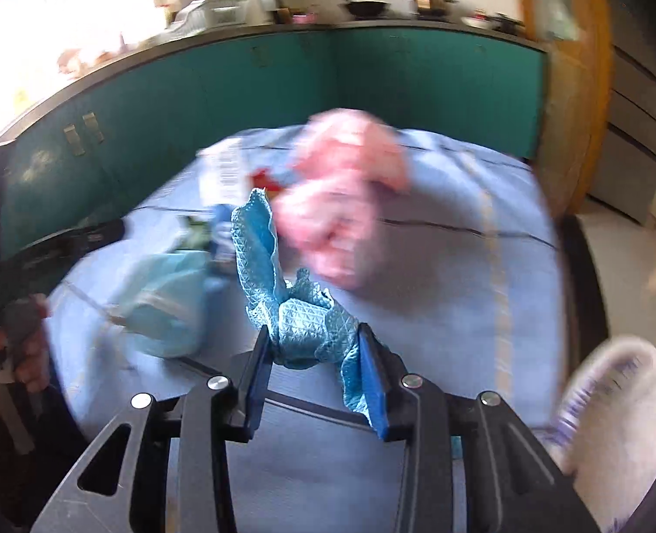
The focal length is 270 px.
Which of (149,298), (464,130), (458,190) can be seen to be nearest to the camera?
(149,298)

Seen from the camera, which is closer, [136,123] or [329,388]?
[329,388]

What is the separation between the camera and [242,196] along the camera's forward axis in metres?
0.218

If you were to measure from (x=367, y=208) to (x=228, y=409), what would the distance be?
0.445 ft

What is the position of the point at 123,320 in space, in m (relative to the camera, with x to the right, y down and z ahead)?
(-0.127, 0.034, 0.129)

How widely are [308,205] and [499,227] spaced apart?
0.182 meters

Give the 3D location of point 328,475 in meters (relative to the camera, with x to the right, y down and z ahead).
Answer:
(0.001, 0.108, 0.108)

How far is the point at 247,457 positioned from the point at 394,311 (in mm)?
131

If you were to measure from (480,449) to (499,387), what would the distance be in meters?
0.100

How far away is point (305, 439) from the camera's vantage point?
123 millimetres

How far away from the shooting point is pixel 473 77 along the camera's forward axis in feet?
3.454

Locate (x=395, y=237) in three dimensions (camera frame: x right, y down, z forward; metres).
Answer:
(0.058, -0.024, 0.222)

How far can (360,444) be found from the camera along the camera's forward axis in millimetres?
119

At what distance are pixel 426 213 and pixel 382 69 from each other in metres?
1.541

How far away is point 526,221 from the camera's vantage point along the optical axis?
215 mm

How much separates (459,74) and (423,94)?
0.273m

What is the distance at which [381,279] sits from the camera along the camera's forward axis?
0.636 ft

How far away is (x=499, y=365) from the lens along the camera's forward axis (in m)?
0.135

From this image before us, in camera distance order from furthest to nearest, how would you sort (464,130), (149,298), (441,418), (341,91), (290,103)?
(341,91), (464,130), (290,103), (149,298), (441,418)

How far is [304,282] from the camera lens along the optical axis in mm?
141

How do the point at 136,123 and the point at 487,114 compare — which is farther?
the point at 487,114

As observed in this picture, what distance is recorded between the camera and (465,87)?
112.6cm

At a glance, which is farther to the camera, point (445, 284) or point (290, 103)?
point (290, 103)
